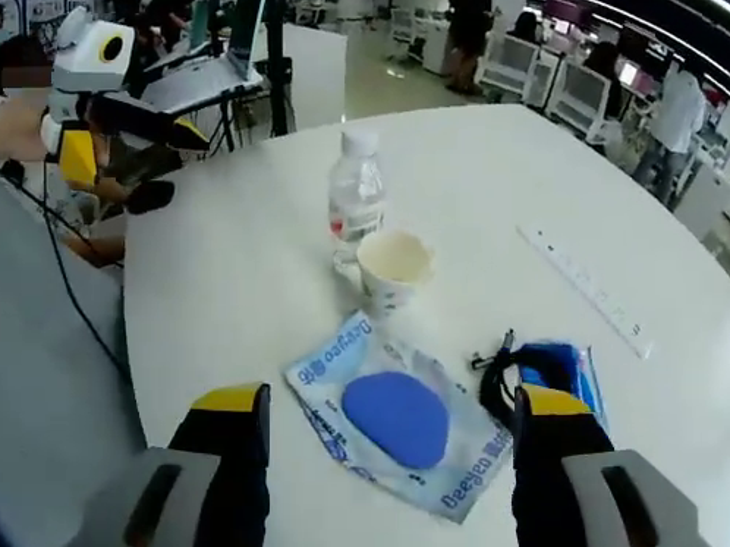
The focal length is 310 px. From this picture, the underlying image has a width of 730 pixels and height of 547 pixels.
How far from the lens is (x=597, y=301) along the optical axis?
1.182ft

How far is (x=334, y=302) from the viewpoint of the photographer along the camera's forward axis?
352 millimetres

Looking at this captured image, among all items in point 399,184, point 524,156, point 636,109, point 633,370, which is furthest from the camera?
point 636,109

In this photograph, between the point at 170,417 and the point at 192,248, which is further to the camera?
the point at 192,248

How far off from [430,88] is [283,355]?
3.505 meters

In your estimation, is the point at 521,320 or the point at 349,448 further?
the point at 521,320

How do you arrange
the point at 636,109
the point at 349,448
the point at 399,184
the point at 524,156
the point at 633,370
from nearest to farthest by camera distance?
the point at 349,448
the point at 633,370
the point at 399,184
the point at 524,156
the point at 636,109

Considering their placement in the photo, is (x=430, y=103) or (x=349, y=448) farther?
(x=430, y=103)

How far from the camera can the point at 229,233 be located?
413 millimetres

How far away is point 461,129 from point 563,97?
2.138 m

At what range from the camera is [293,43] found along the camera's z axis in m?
1.530

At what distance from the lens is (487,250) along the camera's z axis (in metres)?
0.414

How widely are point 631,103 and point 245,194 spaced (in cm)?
345.0

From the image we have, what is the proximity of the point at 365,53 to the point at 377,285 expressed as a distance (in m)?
4.850

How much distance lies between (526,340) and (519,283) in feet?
0.286

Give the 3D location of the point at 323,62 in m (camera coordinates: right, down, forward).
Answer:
(-0.296, -1.351, 1.655)

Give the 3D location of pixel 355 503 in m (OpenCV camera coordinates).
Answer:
(-0.012, 0.202, 0.217)

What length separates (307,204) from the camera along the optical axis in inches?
18.05

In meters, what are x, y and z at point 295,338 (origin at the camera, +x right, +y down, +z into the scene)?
(-0.074, 0.069, 0.321)

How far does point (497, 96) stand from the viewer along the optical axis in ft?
7.759

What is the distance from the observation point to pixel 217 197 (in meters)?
0.465

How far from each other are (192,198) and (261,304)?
26.6 cm

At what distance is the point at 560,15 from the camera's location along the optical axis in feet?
5.882
